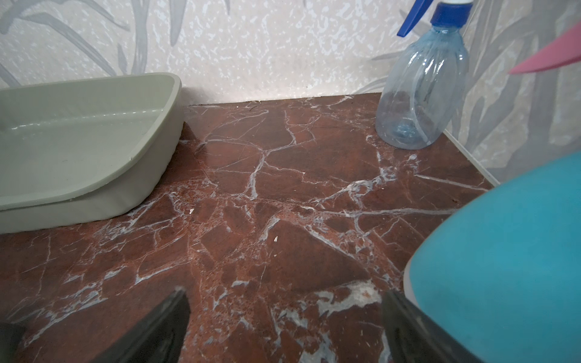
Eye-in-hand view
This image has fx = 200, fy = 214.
The estimated depth of the blue trigger at x=416, y=17 from the camera is 18.8 centimetres.
The estimated depth of point x=223, y=140 from the camera is 31.3 centimetres.
The estimated depth of point x=69, y=171 from the camera is 27.7 centimetres.
The estimated depth of point x=149, y=96 from the camera is 35.3 centimetres.
The estimated depth of point x=511, y=257 from the camera is 9.0 centimetres.
